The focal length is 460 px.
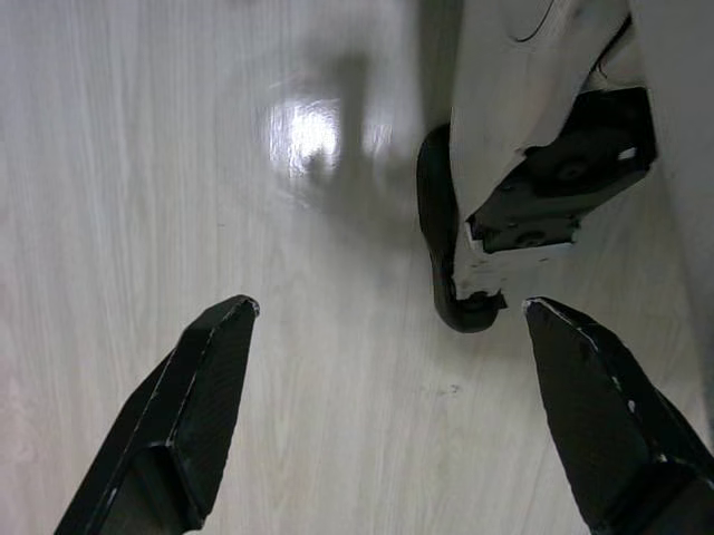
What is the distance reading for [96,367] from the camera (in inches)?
19.30

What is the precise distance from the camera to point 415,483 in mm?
551

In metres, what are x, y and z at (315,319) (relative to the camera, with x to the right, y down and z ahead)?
(-0.047, 0.060, 0.489)

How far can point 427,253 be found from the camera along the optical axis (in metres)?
0.471

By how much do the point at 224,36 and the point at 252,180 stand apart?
0.424 feet

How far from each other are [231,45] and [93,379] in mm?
381

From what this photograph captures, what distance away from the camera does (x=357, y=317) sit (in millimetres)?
489

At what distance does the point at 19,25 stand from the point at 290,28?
235 millimetres

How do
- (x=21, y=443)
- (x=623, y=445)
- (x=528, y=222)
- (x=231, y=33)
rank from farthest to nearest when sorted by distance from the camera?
(x=21, y=443) > (x=231, y=33) > (x=528, y=222) > (x=623, y=445)

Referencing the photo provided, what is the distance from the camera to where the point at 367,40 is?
410 millimetres

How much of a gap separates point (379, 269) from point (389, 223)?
49 millimetres

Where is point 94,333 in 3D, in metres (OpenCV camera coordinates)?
(-0.280, 0.074, 0.477)

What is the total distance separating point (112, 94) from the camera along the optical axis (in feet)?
1.362

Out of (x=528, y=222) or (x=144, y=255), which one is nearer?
(x=528, y=222)

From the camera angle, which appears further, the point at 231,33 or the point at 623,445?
the point at 231,33

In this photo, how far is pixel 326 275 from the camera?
475mm

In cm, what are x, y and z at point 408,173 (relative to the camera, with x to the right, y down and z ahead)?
(4.9, -8.9, 44.7)

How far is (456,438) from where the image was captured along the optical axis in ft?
1.751

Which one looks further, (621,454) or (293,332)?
(293,332)

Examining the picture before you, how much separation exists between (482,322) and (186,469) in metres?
0.399

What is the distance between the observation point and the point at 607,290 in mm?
462

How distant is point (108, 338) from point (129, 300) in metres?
0.053

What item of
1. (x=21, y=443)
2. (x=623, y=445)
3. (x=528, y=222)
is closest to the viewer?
(x=623, y=445)
